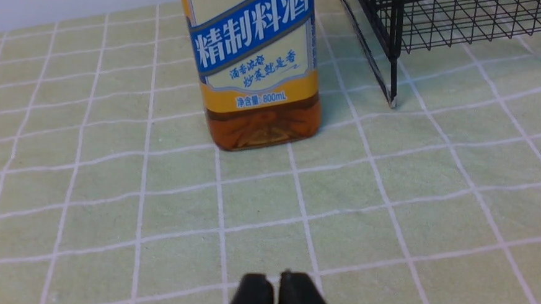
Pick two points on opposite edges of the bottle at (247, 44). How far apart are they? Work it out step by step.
True span ~ 7.2 cm
Edge pixels: (192, 48), (315, 41)
Apparent span = sqrt((315 - 192)**2 + (48 - 41)**2) = 123 px
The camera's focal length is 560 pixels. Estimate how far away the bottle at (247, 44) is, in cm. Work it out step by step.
Distance from the camera = focal length * true span / apparent span = 560 * 7.2 / 123 = 32.8 cm
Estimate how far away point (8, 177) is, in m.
0.373
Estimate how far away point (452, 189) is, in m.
0.320
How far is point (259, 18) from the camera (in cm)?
31.2
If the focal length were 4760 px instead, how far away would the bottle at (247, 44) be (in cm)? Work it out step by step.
Distance from the camera = focal length * true span / apparent span = 4760 * 7.2 / 123 = 278.6 cm
